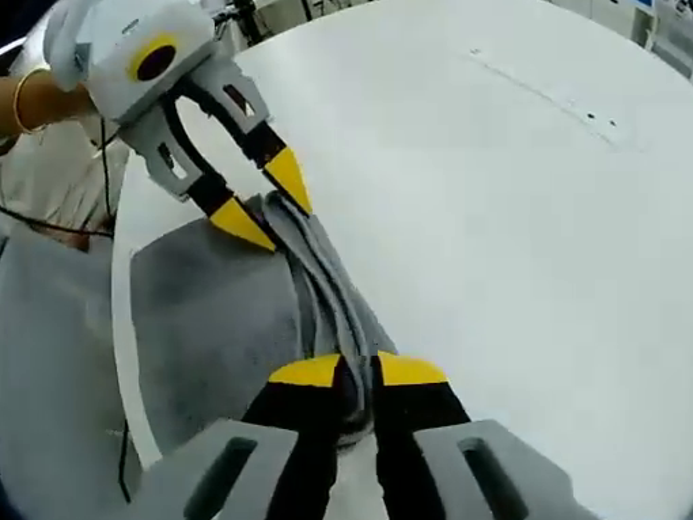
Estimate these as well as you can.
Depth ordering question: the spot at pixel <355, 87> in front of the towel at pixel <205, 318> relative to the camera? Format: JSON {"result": false}
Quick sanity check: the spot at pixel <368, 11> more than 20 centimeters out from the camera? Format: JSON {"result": true}
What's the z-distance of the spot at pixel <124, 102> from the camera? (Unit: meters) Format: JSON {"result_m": 0.097}
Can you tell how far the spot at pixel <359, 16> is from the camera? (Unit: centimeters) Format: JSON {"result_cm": 49.4}
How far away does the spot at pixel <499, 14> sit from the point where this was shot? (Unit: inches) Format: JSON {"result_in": 15.6}
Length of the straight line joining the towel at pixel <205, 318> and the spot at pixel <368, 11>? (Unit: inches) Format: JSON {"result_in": 29.1}
